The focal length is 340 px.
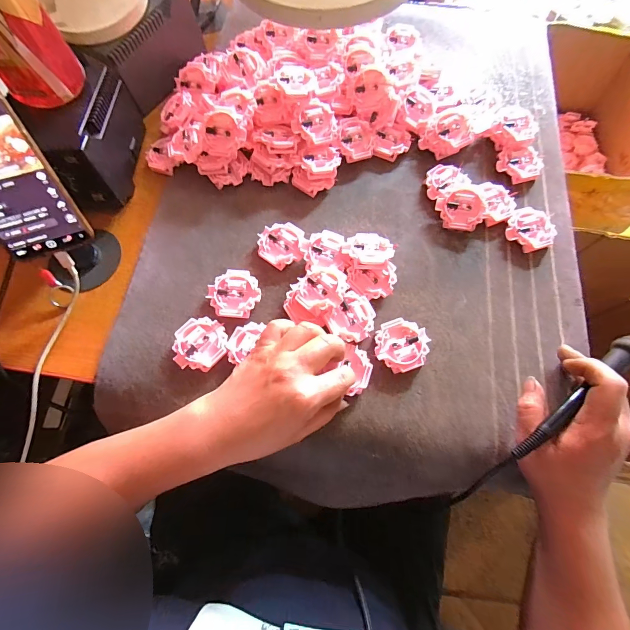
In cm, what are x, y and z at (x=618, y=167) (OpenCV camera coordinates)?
(74.2, -35.9, 83.2)

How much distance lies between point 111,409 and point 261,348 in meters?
0.180

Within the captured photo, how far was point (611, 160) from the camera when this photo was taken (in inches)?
33.43

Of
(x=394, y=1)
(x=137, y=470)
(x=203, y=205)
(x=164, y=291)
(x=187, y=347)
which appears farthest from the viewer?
(x=203, y=205)

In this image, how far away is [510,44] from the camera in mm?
525

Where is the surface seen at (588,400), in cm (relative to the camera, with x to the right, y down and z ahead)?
(21.8, 6.9, 26.7)

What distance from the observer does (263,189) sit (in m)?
0.426

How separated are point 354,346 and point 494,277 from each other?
0.184 meters

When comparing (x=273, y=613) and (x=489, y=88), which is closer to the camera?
(x=273, y=613)

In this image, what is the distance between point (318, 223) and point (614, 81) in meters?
0.979

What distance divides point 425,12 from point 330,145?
0.328 m

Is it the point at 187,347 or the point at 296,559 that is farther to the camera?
the point at 296,559

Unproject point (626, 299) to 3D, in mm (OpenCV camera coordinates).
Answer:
(720, -33, 781)

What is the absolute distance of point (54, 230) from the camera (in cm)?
33.0

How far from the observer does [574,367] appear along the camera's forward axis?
0.288 m

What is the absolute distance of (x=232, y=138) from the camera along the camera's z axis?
39.7 centimetres

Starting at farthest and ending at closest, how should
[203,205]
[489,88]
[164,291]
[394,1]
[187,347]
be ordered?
[489,88] → [203,205] → [164,291] → [187,347] → [394,1]

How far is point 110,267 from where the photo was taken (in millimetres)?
401

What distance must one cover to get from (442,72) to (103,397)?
58.8 cm

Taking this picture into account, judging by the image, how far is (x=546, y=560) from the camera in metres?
0.287

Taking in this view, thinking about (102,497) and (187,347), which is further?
(187,347)

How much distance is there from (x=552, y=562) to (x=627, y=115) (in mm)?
1019

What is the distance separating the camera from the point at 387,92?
42.3 centimetres
